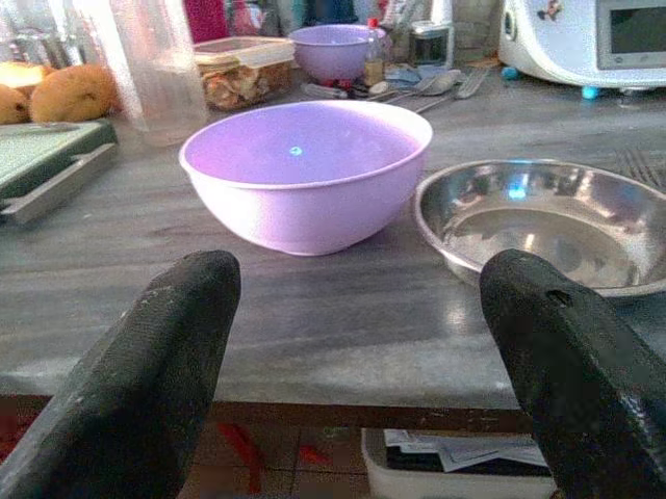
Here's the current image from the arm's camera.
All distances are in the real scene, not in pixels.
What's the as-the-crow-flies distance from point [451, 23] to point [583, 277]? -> 52.9 centimeters
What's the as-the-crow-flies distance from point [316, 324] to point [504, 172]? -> 15.7 centimeters
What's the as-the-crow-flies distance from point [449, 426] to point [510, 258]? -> 11.6 centimeters
